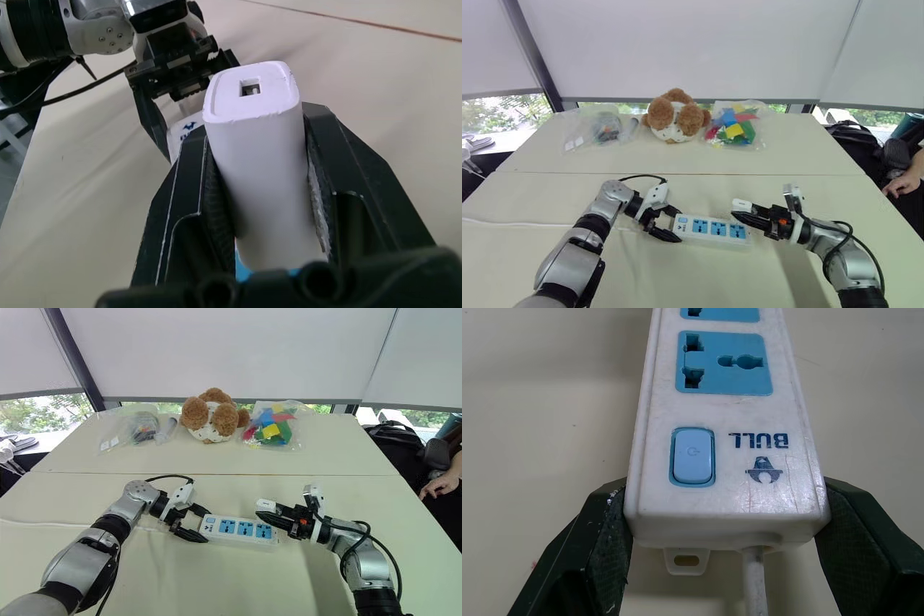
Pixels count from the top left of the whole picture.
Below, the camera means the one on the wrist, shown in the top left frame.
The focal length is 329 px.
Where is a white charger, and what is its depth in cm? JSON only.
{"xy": [260, 159], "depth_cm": 7.0}
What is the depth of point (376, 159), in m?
0.064
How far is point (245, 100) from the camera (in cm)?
7.4
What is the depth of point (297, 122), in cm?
7.0
